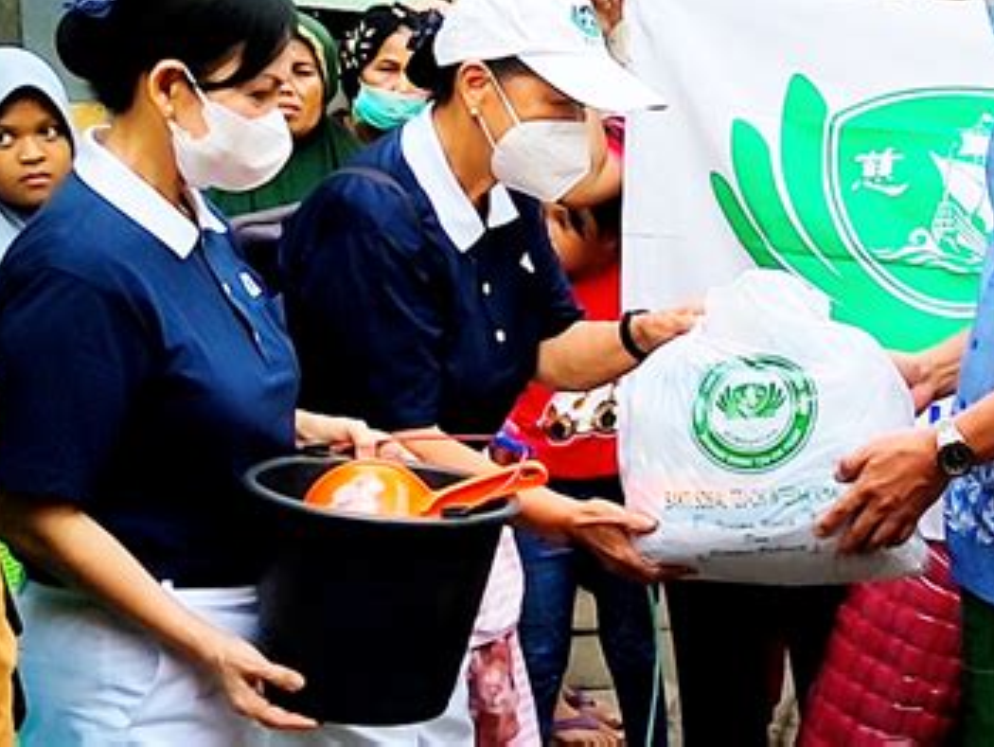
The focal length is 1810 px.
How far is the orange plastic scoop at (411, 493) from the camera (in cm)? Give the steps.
Edge pixels: (312, 483), (544, 484)
Real size: about 28.2 cm
Size in the image = sqrt((544 - 312)^2 + (484 - 483)^2) = 232 px
Distance = focal length * real size / size in the image = 1810 * 28.2 / 232 = 220.0 cm
